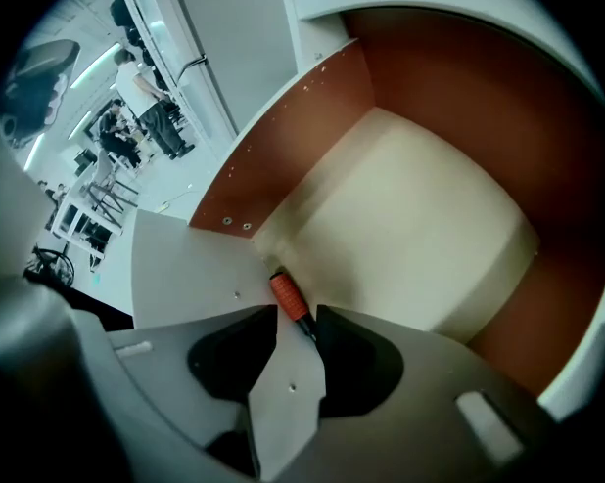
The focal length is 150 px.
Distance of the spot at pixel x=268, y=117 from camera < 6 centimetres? No.
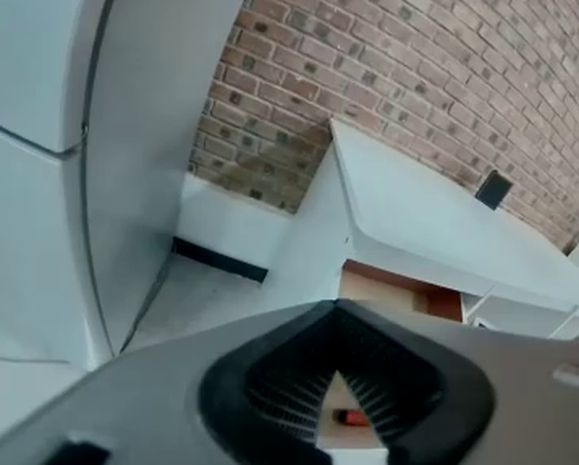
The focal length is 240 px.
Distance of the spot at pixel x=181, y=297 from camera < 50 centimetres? No.
